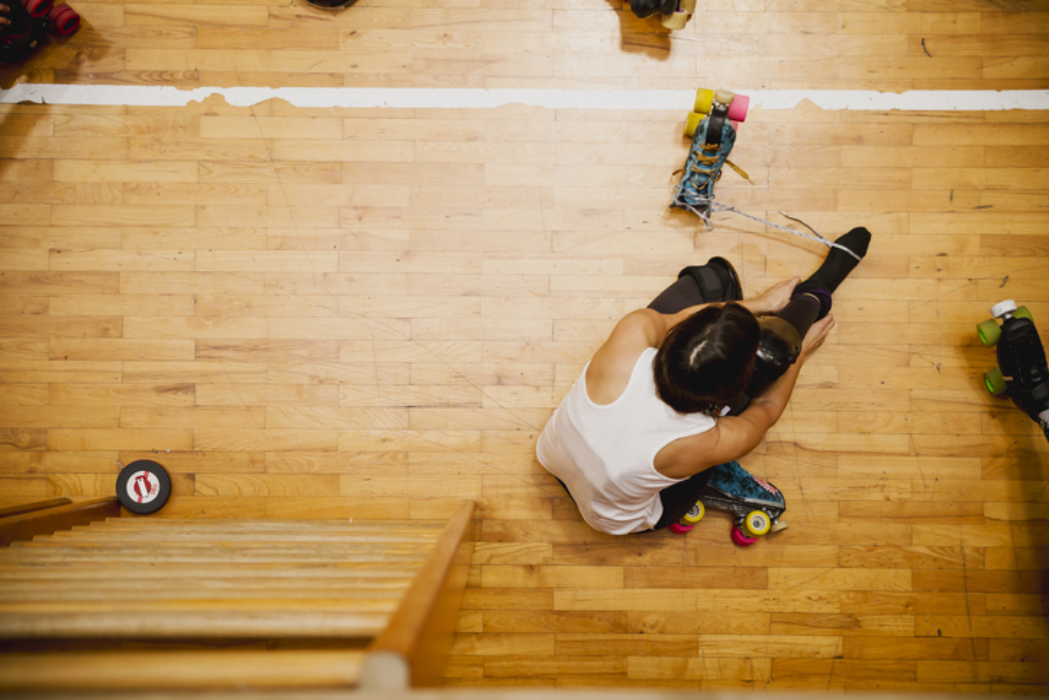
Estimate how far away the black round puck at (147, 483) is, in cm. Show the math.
Endpoints: (116, 487), (171, 487)
True size ≈ 23.4 cm
Size in the image = 171 - 116 = 55 px
Focal length ≈ 530 px
Depth = focal length × true size / size in the image = 530 × 23.4 / 55 = 225.5 cm
